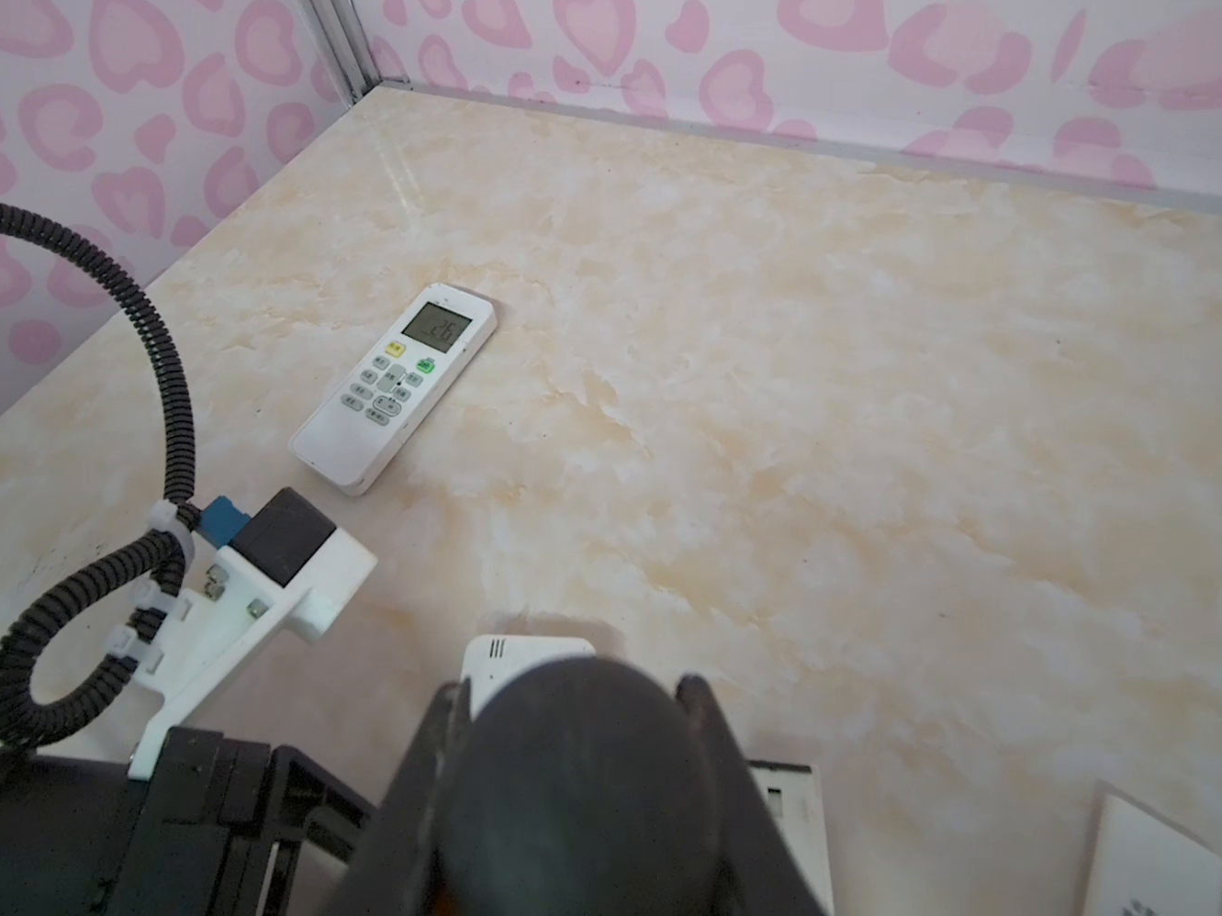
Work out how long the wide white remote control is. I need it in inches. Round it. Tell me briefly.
Probably 5 inches.

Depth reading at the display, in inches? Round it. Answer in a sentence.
I'd say 15 inches.

